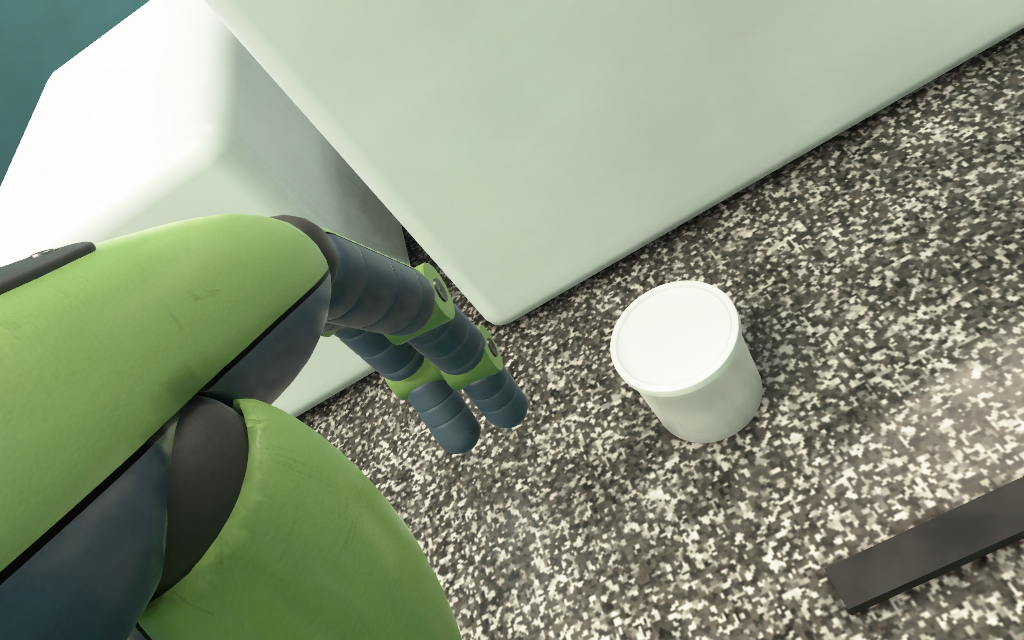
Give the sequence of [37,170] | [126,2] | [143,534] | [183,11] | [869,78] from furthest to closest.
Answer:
[126,2], [183,11], [37,170], [869,78], [143,534]

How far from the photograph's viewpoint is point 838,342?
62.6cm

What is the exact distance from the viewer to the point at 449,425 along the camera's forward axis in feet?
0.726

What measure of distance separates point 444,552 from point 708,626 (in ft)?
0.833

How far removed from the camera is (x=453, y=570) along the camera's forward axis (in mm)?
679

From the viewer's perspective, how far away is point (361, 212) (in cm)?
86.3

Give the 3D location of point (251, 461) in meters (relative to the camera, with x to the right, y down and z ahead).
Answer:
(-0.027, 0.015, 0.078)

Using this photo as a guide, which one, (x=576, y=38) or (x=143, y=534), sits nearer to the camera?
(x=143, y=534)

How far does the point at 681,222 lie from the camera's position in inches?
30.18

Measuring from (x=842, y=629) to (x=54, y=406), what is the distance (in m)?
0.553

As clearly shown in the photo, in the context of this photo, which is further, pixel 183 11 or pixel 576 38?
pixel 183 11

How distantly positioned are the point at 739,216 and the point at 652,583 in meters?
0.374

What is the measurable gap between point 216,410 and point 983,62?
842 millimetres

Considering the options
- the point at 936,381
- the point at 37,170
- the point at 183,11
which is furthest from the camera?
the point at 183,11

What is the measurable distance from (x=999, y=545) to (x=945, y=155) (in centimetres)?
36.4

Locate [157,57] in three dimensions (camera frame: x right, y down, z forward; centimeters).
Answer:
(-38.1, -28.2, 80.4)

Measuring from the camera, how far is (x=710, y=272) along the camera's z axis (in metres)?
0.732

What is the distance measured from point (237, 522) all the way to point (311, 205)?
688 mm

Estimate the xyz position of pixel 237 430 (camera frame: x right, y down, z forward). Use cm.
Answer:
(-3.0, 1.2, 8.1)

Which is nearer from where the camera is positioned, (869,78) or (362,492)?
(362,492)

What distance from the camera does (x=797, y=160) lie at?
76.0cm

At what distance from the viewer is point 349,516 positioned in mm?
82

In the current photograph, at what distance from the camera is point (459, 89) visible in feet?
1.990
